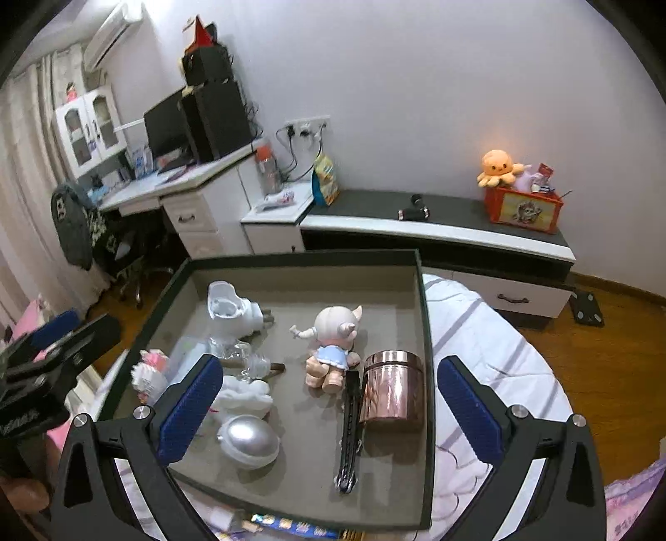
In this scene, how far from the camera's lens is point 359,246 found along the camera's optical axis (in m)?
1.028

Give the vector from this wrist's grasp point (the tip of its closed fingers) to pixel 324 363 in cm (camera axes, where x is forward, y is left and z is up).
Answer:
(6.2, 0.4, -2.4)

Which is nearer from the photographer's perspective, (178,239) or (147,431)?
(147,431)

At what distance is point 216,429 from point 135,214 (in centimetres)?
181.0

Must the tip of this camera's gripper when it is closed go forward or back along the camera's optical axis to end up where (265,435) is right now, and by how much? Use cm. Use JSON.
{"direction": "forward", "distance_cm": 2.5}

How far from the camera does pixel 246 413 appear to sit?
0.160 metres

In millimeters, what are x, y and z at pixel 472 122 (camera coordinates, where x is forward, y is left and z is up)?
(792, -608, 688)

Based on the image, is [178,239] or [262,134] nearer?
[262,134]

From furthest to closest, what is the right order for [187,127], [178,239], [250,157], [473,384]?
1. [178,239]
2. [250,157]
3. [187,127]
4. [473,384]

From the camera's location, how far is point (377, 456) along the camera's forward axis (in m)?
0.158

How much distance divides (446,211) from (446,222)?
0.098 meters

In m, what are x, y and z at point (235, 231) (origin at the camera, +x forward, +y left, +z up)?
(1.112, 0.424, 0.249)

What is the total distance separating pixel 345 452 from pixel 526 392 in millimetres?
165

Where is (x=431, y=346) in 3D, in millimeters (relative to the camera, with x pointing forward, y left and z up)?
(164, -71, -42)

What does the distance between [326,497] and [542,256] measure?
101.3 cm

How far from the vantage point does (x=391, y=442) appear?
0.164m

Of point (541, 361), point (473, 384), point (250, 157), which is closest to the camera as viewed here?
point (473, 384)

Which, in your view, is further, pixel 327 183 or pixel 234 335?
pixel 327 183

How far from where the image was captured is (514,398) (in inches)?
6.34

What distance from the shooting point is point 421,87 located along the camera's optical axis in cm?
77.4

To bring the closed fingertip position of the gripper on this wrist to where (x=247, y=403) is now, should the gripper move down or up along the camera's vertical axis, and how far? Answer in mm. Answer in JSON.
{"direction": "down", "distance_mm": 48}

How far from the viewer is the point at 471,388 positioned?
3.07 inches

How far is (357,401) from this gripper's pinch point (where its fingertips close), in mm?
71

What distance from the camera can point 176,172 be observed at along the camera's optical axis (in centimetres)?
108.9

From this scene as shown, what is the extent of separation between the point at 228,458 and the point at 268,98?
1.381 meters

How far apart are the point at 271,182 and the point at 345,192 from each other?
1.241ft

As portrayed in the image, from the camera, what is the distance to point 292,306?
11.26 inches
